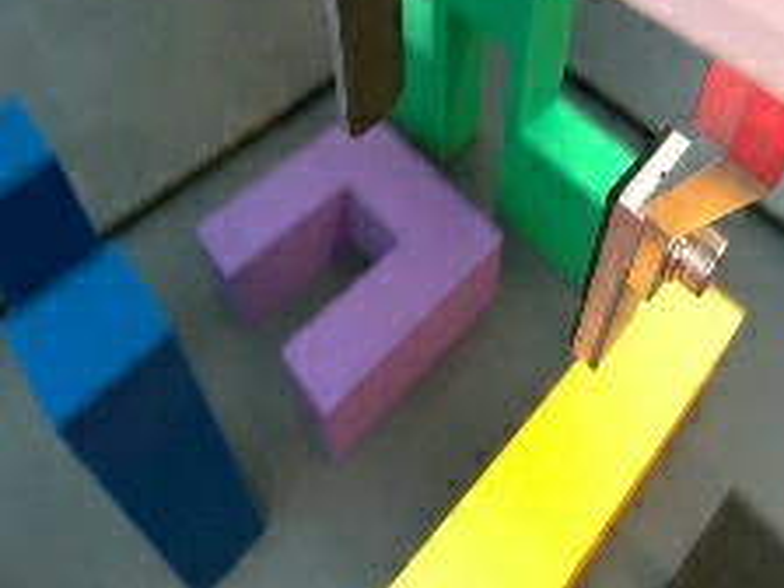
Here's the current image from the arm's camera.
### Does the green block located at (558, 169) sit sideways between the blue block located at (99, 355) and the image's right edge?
Yes.

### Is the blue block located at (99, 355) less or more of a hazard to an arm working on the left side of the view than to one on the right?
More.

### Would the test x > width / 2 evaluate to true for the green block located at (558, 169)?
Yes.

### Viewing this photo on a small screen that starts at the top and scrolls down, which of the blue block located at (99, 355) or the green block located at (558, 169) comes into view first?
The green block.

